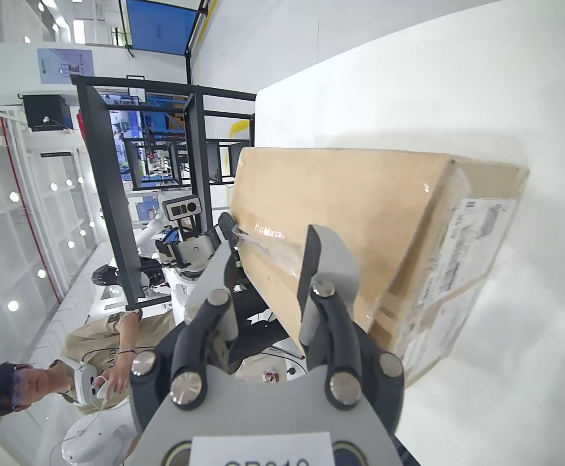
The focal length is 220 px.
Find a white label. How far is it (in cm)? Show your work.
Position in the image: (297, 449)
Edges: (191, 449), (332, 449)
Apparent size = 332 − 191 = 141 px
Real size ≈ 3.3 cm
Depth = focal length × real size ÷ apparent size = 220 × 3.3 ÷ 141 = 5.1 cm
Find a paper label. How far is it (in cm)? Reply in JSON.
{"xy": [479, 222], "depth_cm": 14.4}
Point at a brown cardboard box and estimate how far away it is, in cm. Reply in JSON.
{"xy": [422, 222], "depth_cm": 11.6}
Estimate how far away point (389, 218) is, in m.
0.130
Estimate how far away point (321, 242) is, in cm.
10.0
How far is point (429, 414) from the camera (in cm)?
28.8
